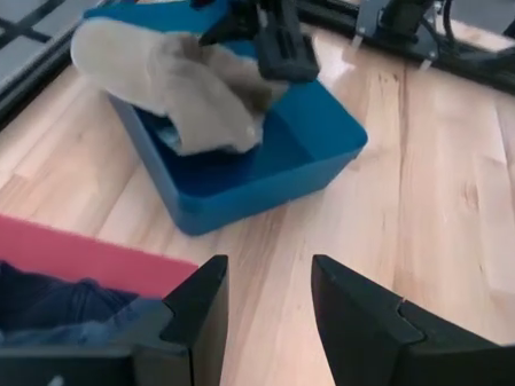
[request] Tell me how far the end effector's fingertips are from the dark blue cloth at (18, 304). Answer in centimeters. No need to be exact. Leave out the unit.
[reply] 22
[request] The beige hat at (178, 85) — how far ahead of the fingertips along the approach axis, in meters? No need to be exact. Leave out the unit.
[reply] 0.23
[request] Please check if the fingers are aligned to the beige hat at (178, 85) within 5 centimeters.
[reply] no
